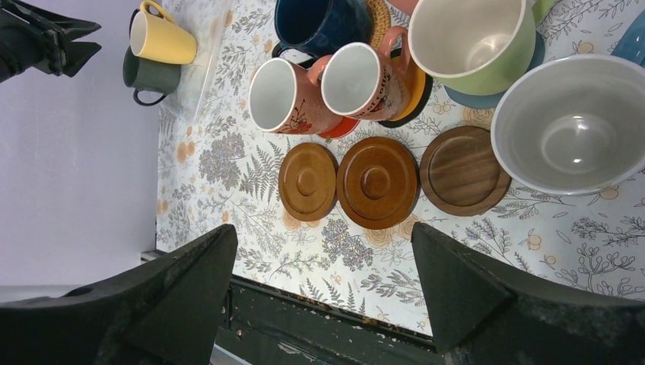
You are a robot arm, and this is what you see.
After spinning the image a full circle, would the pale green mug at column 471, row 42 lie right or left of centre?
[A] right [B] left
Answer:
[A] right
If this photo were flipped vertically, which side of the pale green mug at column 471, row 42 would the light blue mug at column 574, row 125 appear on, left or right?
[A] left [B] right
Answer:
[B] right
